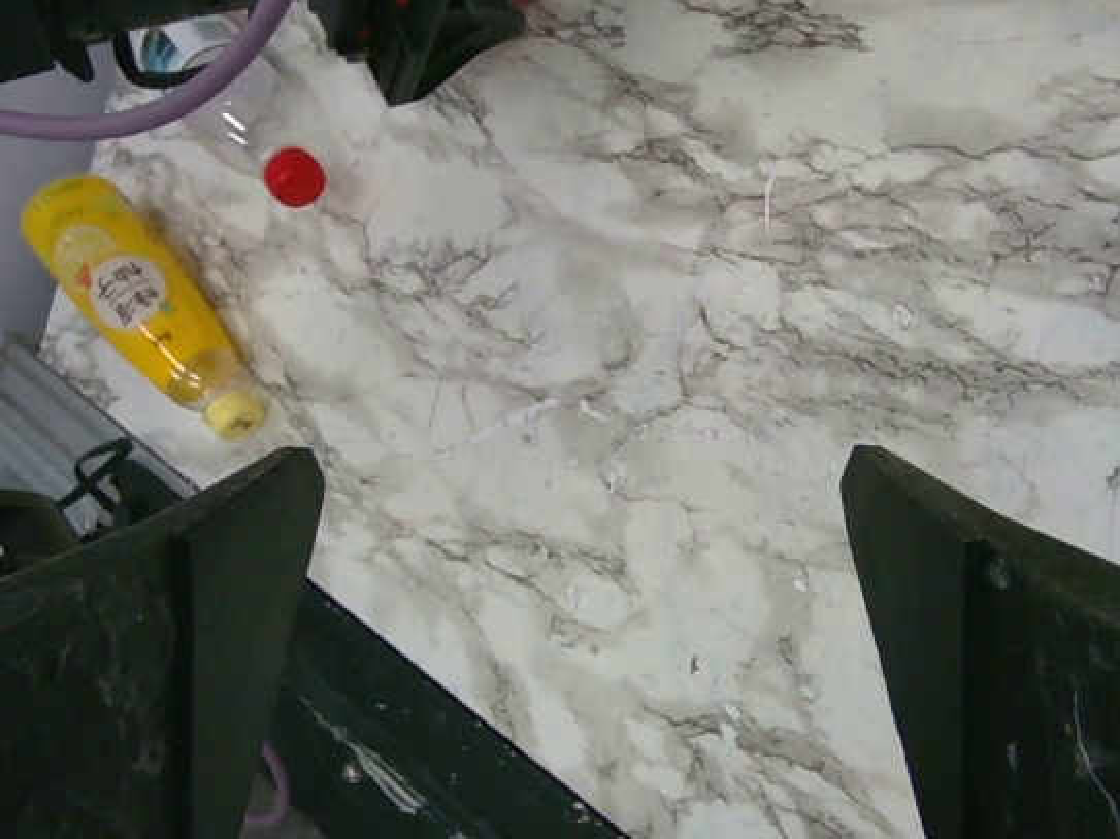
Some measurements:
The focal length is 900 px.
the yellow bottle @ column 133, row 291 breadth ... 6 cm
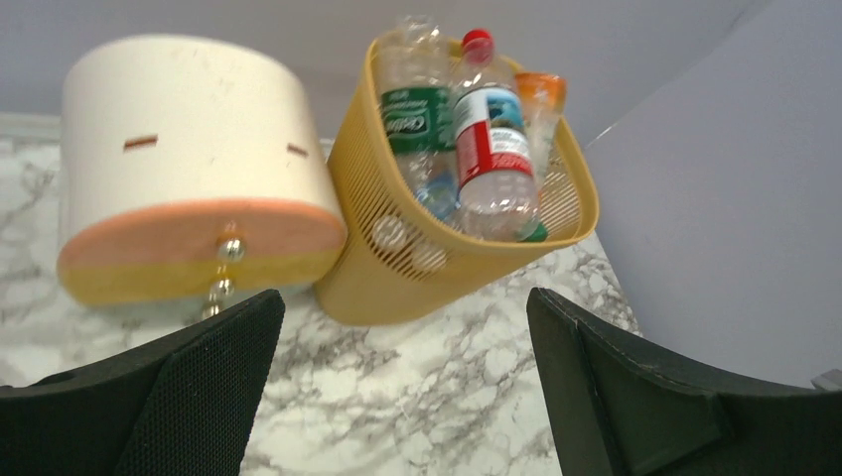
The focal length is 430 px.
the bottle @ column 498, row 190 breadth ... 6 cm
